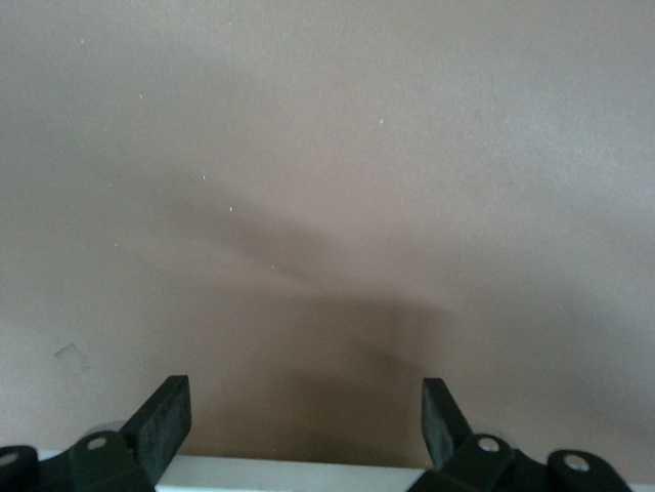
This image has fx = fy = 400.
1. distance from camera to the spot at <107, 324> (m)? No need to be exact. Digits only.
0.29
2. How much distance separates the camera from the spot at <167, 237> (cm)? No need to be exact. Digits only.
27
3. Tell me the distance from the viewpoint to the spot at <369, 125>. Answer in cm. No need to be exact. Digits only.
24
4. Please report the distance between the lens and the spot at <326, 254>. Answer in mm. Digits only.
266
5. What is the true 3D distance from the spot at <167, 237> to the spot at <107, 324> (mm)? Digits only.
85
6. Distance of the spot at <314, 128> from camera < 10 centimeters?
no
